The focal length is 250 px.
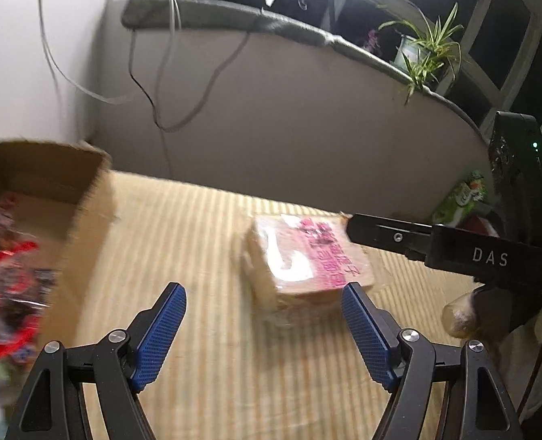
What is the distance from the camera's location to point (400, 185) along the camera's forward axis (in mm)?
733

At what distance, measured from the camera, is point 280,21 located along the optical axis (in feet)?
1.205

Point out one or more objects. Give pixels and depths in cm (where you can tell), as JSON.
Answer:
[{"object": "open cardboard box", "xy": [43, 154]}, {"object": "green snack packet", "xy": [465, 198], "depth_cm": 73.0}, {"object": "potted plant", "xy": [426, 53], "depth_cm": 41.8}, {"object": "window ledge", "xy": [289, 28]}, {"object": "bread", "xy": [301, 258], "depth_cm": 18.6}]

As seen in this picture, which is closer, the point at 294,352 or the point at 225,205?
the point at 294,352

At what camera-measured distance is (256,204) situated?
0.260m

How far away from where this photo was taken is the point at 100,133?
18.59 inches

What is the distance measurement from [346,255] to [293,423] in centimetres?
14.0

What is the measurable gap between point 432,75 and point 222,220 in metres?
0.549

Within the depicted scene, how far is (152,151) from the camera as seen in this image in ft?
1.763

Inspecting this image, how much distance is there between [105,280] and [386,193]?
792 millimetres

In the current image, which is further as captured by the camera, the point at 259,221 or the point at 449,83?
the point at 449,83

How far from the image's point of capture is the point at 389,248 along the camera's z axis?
0.428 ft

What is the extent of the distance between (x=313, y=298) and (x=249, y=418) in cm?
9.8

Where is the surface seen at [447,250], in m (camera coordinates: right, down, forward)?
(0.076, 0.013, 0.087)

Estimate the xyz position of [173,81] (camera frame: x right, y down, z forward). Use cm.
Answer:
(-19.9, -28.5, 42.7)

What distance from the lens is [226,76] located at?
44.1 centimetres

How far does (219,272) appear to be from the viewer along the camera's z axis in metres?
0.192

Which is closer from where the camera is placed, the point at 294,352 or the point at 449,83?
the point at 294,352
